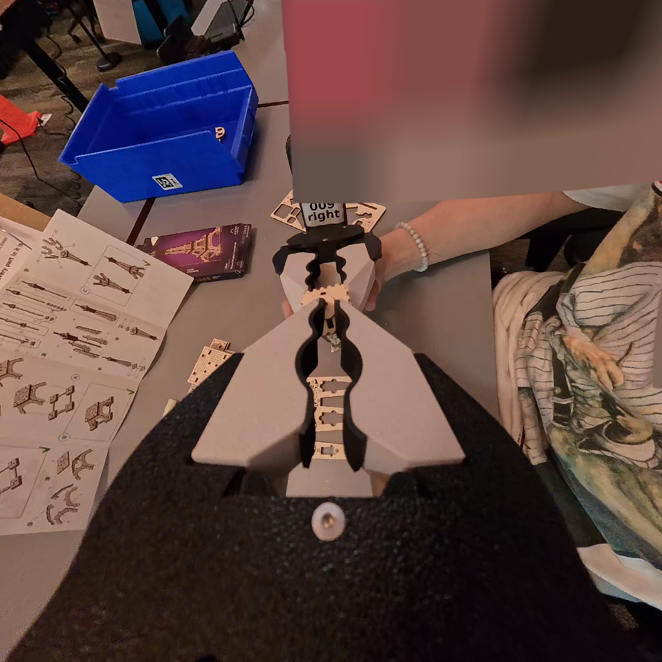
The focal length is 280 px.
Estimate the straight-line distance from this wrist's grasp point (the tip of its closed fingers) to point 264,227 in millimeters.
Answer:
355

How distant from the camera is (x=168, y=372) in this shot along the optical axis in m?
0.388

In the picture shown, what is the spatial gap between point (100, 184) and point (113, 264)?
0.851 feet

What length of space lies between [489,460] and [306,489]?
0.281 meters

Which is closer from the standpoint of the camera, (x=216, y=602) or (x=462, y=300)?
(x=216, y=602)

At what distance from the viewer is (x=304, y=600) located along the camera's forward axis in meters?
0.041

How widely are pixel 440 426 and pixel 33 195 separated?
306.3 centimetres

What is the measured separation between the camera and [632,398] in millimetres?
215

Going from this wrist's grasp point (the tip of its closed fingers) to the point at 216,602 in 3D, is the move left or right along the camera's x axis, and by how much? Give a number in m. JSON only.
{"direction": "left", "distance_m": 0.017}

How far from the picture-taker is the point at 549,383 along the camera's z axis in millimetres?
293

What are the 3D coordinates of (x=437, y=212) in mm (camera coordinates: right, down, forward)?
(125, -139, 328)

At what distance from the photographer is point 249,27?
0.737 m

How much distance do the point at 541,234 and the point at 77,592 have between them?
0.528 meters

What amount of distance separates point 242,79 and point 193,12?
354.4 cm

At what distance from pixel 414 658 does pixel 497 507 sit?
31mm

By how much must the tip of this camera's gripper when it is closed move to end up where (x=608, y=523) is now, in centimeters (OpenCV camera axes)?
(24.8, 18.6, 9.6)

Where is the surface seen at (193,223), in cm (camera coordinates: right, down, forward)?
(-24.3, -19.0, 49.1)

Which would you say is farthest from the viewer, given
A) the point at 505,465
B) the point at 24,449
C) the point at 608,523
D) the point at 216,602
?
the point at 24,449

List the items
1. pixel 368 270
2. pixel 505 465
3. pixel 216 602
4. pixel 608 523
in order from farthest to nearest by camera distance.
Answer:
1. pixel 608 523
2. pixel 368 270
3. pixel 505 465
4. pixel 216 602

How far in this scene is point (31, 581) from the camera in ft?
1.044

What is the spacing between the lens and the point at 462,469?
0.063m

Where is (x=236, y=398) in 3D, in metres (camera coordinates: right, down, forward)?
(-0.027, 0.019, 0.080)

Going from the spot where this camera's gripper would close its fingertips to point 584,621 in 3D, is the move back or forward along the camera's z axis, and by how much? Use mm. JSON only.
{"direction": "back", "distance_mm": 111}

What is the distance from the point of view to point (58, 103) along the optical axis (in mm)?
2475

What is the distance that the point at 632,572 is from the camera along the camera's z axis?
0.250m

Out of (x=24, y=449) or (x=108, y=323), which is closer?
(x=24, y=449)

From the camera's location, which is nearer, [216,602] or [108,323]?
[216,602]
